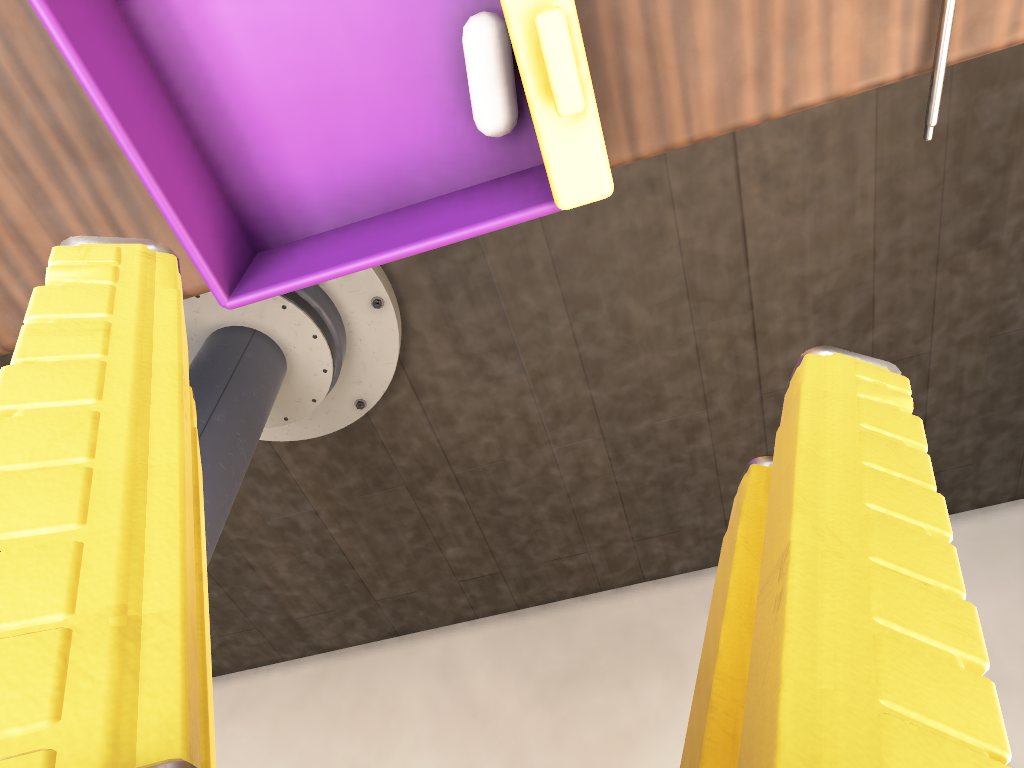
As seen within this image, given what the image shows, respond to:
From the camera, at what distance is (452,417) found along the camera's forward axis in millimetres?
1503

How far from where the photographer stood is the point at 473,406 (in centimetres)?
148.8

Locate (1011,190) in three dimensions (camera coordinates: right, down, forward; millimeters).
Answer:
(920, -356, 1250)

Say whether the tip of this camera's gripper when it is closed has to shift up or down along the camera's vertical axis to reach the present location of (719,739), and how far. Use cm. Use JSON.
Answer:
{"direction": "down", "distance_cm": 5.2}

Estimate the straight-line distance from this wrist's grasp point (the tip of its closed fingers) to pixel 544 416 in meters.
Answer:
1.369

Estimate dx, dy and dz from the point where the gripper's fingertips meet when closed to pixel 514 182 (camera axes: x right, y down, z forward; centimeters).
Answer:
(0.6, -13.0, 29.4)

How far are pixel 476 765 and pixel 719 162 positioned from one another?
1.424 m

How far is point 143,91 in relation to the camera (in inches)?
15.46

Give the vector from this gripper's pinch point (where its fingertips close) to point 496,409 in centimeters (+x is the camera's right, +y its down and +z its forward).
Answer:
(-2.9, 5.7, 134.8)

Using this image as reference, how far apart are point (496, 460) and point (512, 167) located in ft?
3.850

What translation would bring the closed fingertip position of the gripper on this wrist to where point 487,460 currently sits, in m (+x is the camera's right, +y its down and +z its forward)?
(-0.052, 0.179, 1.434)

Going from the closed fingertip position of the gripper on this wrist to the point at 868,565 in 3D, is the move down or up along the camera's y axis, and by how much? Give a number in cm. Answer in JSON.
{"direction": "down", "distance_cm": 2.4}

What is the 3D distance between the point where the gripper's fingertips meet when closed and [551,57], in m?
0.242

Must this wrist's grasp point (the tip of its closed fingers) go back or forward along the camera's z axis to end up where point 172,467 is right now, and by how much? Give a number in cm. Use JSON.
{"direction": "back", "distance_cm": 6.5}

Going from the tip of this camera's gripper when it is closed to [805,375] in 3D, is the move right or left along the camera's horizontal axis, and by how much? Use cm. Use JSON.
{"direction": "right", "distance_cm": 6.1}

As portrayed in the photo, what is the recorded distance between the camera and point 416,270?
1294 millimetres

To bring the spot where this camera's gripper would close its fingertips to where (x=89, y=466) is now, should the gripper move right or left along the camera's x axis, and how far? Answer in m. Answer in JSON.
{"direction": "left", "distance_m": 0.044}

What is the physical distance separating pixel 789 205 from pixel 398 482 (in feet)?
3.369

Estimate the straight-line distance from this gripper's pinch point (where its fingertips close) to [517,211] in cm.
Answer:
27.3

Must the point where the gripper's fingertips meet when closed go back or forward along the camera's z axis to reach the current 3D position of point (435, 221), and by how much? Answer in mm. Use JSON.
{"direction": "forward", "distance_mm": 280}
